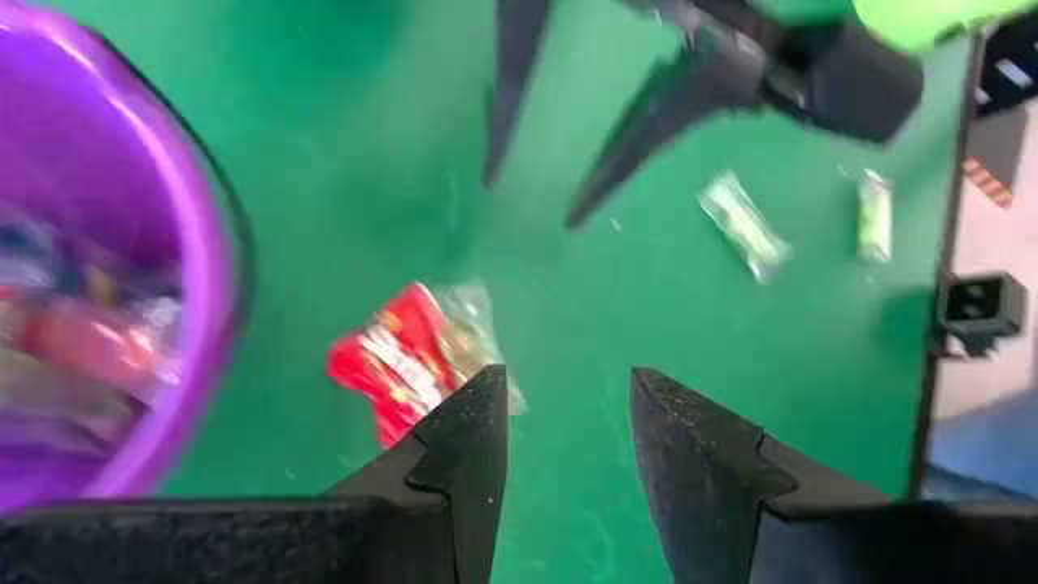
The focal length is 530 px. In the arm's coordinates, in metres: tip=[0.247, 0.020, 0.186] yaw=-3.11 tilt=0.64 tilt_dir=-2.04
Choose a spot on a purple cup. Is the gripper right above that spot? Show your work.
Purple cup: at (102, 167)
Spot straight below the gripper: (425, 399)
Offset right in the image ≈ -0.132 m
Offset up in the image ≈ 0.081 m
Image right, in the arm's axes = (cos(yaw), sin(yaw)) = (cos(-3.11), sin(-3.11)) = (-1.000, -0.032)
Image up, in the arm's axes = (-sin(yaw), cos(yaw)) = (0.032, -1.000)
Move = offset right * image right + offset up * image up = -0.132 * (-1.000, -0.032) + 0.081 * (0.032, -1.000) = (0.135, -0.077) m
Goal = tip + move = (0.247, 0.020) + (0.135, -0.077) = (0.382, -0.057) m
Length of the move = sqrt(0.135^2 + (-0.077)^2) = 0.155 m
Lined up (within 0.02 m)? 0.155 >= 0.02, so no
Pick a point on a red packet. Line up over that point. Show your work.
Red packet: at (386, 362)
Spot straight below the gripper: (425, 399)
Offset right in the image ≈ -0.023 m
Offset up in the image ≈ 0.019 m
Image right, in the arm's axes = (cos(yaw), sin(yaw)) = (cos(-3.11), sin(-3.11)) = (-1.000, -0.032)
Image up, in the arm's axes = (-sin(yaw), cos(yaw)) = (0.032, -1.000)
Move = offset right * image right + offset up * image up = -0.023 * (-1.000, -0.032) + 0.019 * (0.032, -1.000) = (0.024, -0.018) m
Goal = tip + move = (0.247, 0.020) + (0.024, -0.018) = (0.271, 0.002) m
Length of the move = sqrt(0.024^2 + (-0.018)^2) = 0.030 m
Lined up to begin with (within 0.02 m)? 0.030 >= 0.02, so no
